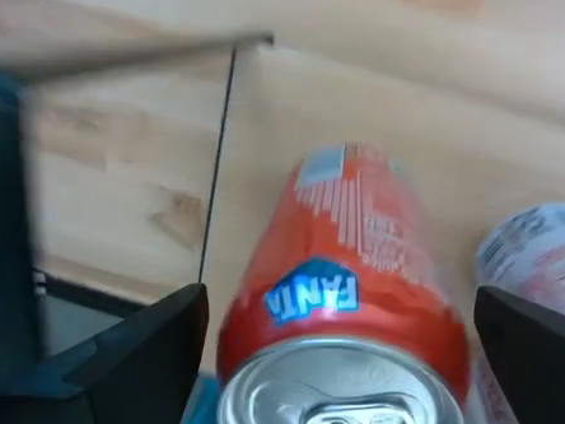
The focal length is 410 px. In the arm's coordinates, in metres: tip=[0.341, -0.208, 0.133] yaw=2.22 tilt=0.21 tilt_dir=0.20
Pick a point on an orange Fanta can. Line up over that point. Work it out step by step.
Orange Fanta can: pixel (339, 303)
Where the gripper would land: (343, 303)
Offset right in the image ≈ 0.000 m
Offset up in the image ≈ 0.018 m
Image right, in the arm's axes = (cos(yaw), sin(yaw)) = (cos(2.22), sin(2.22)) = (-0.605, 0.797)
Image up, in the arm's axes = (-sin(yaw), cos(yaw)) = (-0.797, -0.605)
Move = offset right × image right + offset up × image up = 0.000 × (-0.605, 0.797) + 0.018 × (-0.797, -0.605) = (-0.014, -0.011) m
New position = tip + move = (0.341, -0.208) + (-0.014, -0.011) = (0.327, -0.219) m
Distance to move = √((-0.014)² + (-0.011)²) = 0.018 m
Lined up before moving (within 0.02 m)? 0.018 < 0.02, so yes
